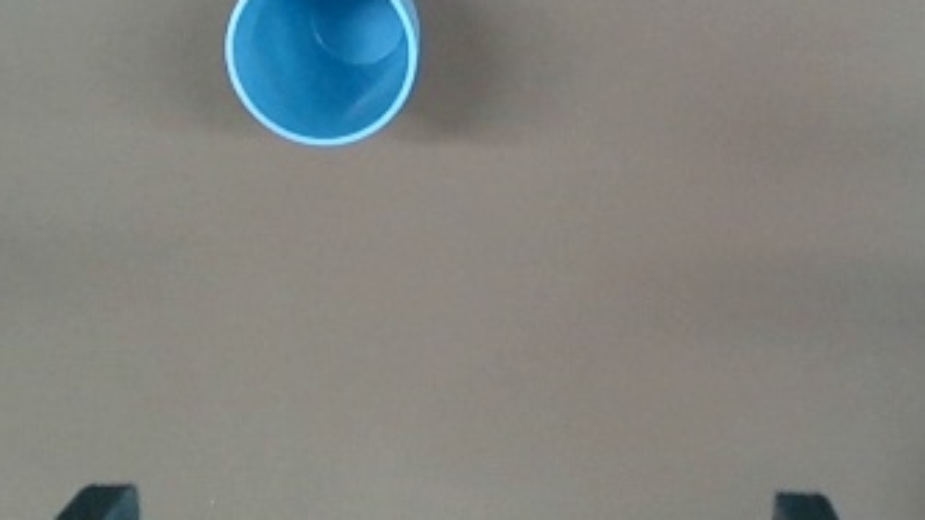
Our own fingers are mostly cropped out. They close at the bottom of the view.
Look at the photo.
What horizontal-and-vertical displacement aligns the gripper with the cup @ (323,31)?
Left 0.094 meters; up 0.063 meters.

